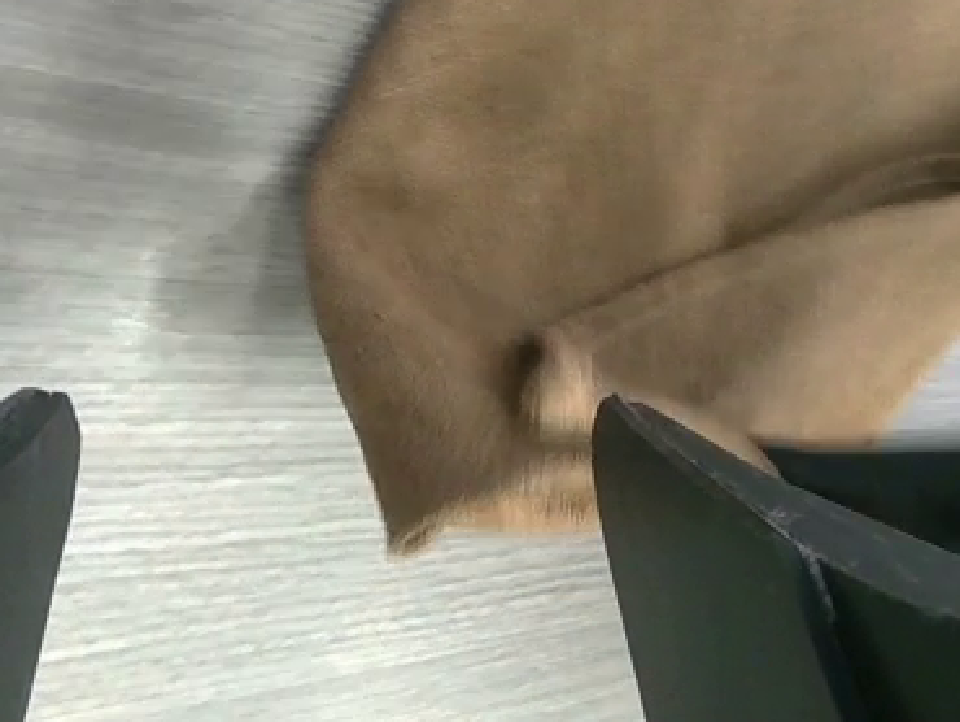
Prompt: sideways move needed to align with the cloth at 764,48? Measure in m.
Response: 0.102 right

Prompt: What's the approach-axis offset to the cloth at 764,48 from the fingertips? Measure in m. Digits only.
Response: 0.119

